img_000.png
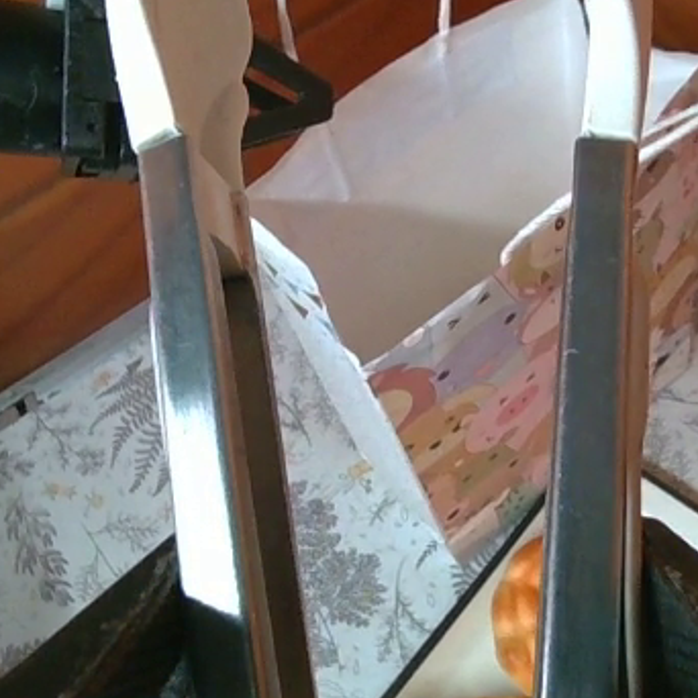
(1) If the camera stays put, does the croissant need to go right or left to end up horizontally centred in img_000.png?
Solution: Left
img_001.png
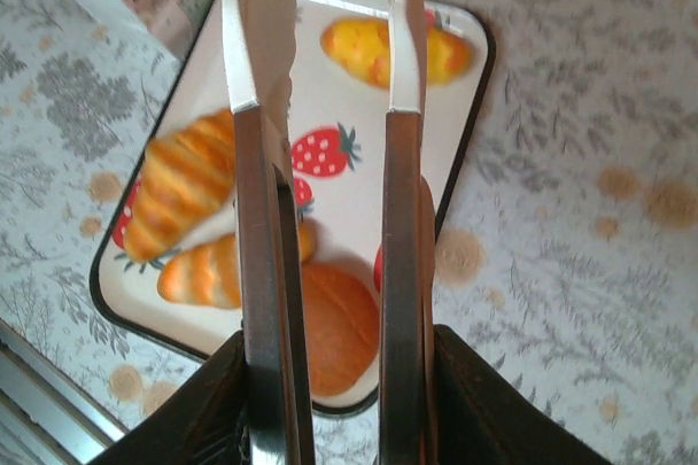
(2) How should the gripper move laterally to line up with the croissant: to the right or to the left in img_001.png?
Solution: Left
